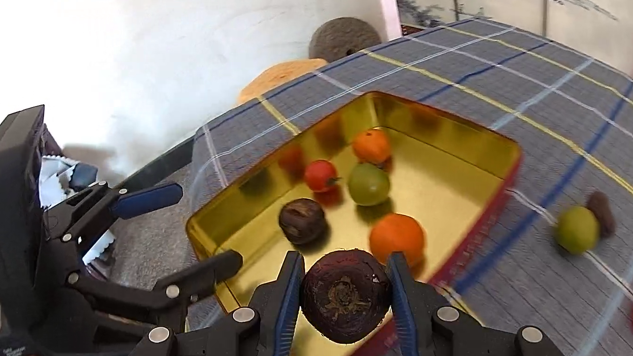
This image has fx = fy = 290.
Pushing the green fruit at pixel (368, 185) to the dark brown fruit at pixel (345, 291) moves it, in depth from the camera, closer
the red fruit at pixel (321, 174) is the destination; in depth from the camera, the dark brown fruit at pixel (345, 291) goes farther
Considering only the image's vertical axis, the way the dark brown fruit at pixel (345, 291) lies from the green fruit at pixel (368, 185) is down.
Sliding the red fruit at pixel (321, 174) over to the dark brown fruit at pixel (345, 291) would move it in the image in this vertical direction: down.
